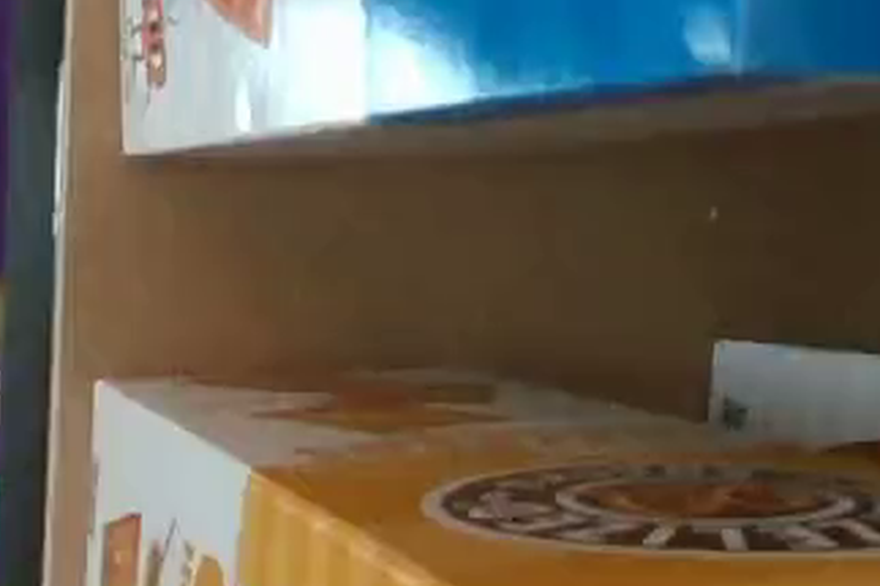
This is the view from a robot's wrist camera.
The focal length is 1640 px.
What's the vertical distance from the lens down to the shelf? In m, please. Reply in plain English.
The lens's height over the shelf is 0.318 meters.
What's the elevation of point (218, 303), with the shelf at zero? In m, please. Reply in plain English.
Measured up from the shelf, point (218, 303) is at 0.000 meters.
